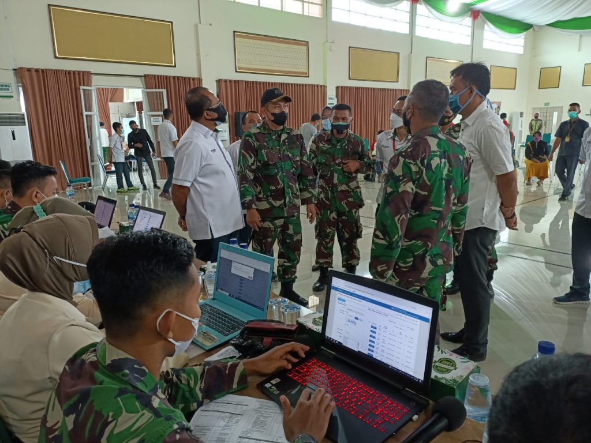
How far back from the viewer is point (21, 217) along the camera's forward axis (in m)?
2.06

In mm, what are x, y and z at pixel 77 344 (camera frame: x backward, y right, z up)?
(-1104, -587, -332)

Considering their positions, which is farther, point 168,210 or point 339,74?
point 339,74

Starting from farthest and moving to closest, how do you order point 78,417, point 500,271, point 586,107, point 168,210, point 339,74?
point 586,107
point 339,74
point 168,210
point 500,271
point 78,417

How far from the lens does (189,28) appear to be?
9.38 metres

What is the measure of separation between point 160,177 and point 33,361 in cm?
936

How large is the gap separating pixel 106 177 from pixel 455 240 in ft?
26.6

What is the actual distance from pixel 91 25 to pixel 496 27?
1333cm

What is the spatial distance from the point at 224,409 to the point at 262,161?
2061 mm

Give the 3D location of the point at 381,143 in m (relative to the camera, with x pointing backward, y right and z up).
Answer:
(-4.56, 0.96, 0.86)

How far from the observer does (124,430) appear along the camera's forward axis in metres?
0.76

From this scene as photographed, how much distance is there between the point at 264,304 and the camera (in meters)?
1.61

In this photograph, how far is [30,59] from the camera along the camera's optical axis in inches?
305

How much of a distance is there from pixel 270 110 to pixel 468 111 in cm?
133

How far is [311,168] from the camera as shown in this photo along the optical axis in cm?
332

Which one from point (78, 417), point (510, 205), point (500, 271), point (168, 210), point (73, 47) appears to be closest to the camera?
point (78, 417)

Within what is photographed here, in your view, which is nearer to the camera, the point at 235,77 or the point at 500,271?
the point at 500,271

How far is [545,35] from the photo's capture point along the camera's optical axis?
1614 cm

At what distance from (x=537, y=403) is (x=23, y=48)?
9604mm

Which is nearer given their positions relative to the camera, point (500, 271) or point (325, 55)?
point (500, 271)

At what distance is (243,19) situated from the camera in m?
9.98

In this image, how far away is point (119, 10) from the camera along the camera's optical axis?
8461mm

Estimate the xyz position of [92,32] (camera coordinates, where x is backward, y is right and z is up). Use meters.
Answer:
(-8.20, -4.07, 3.78)
